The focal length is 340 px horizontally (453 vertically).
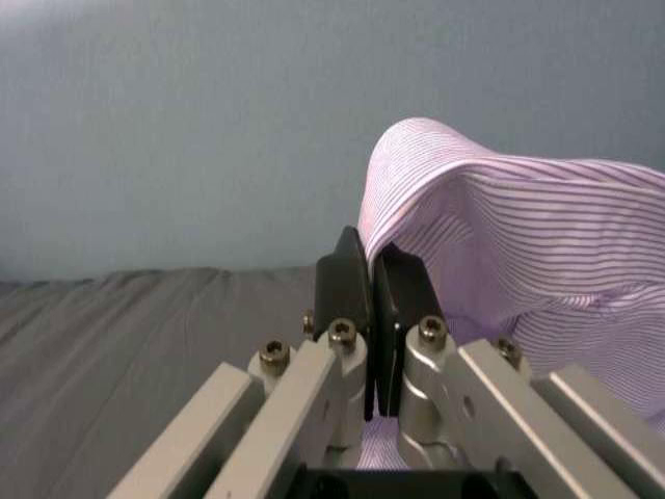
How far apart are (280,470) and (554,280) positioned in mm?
130

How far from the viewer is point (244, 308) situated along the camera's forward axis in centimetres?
48.1

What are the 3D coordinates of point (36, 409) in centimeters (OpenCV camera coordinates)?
(-34.7, 14.0, 39.4)

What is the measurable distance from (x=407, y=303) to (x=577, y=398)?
0.148 ft

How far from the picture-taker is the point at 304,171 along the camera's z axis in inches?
19.79

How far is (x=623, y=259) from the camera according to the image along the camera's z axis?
13.0 cm

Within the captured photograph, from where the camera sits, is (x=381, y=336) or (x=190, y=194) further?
(x=190, y=194)

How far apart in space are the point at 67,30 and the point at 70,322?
1.042 ft

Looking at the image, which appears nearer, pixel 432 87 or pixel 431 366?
pixel 431 366

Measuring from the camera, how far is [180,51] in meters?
0.448

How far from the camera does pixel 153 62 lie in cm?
45.9

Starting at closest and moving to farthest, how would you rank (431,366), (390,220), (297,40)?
1. (431,366)
2. (390,220)
3. (297,40)

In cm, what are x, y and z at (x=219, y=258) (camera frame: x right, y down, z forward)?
(-19.6, 1.0, 59.7)

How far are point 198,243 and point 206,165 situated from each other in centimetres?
11.9

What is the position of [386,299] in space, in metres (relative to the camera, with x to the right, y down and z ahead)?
(0.018, 0.012, 0.107)

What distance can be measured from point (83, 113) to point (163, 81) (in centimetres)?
15.0

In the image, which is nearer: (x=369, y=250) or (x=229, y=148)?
(x=369, y=250)

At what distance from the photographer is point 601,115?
1.392ft

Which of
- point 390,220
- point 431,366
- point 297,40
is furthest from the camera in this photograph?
point 297,40

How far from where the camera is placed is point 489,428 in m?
0.072

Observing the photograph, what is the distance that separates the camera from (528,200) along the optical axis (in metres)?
0.126

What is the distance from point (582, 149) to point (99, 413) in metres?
0.647

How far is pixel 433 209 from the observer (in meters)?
0.136
